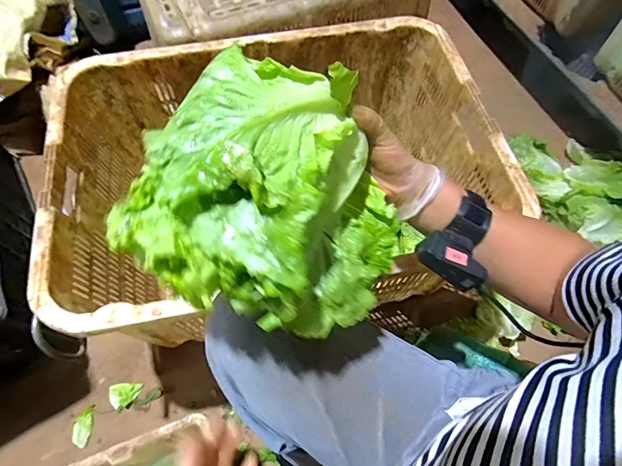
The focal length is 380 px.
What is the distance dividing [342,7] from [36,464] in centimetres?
103.0

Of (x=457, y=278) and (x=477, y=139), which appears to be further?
(x=477, y=139)

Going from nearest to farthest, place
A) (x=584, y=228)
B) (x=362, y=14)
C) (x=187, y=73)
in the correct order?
(x=187, y=73), (x=362, y=14), (x=584, y=228)

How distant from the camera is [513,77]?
1.149m

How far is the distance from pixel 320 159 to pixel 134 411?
706mm

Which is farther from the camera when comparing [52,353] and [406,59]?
[406,59]

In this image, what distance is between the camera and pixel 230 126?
284 millimetres

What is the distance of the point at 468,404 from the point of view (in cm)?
42.9

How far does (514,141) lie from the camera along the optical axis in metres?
1.036

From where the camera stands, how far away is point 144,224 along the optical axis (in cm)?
27.8

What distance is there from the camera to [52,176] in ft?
1.804

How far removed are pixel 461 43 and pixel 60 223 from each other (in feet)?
3.981

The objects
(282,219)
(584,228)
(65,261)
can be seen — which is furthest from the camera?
(584,228)

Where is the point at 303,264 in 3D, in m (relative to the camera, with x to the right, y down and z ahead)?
(-0.005, 0.021, 0.259)

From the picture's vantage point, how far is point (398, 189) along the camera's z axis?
38.6 cm

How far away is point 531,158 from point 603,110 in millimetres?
180

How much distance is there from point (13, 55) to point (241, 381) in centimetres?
93.8

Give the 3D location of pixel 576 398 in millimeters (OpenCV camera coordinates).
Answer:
(147, 91, 211)

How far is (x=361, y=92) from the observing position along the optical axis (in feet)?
2.625

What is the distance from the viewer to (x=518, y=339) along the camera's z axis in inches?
30.98

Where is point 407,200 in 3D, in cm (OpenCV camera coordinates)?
(9.9, -3.4, 39.2)

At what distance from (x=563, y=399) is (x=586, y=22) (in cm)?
116.0
